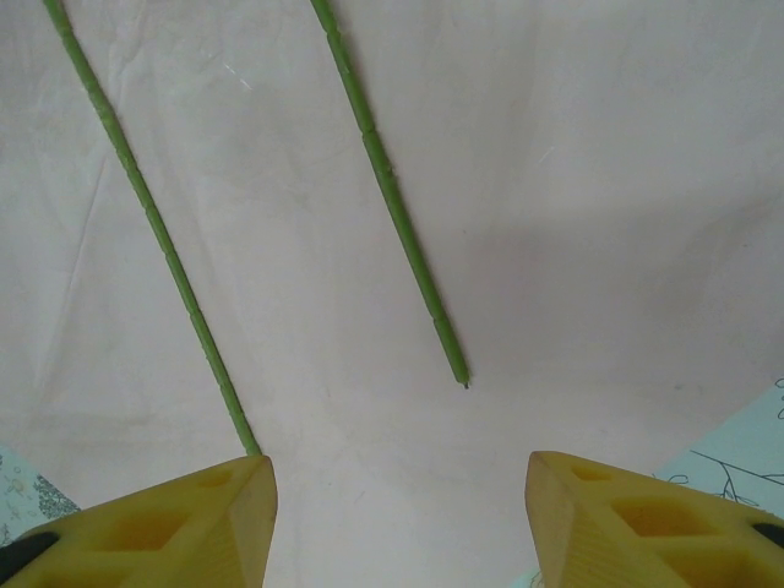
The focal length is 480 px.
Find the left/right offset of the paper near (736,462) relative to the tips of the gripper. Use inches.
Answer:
right 4.9
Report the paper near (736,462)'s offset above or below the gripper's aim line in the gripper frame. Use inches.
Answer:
down 2.2
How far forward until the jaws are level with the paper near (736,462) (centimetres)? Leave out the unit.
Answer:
5.9
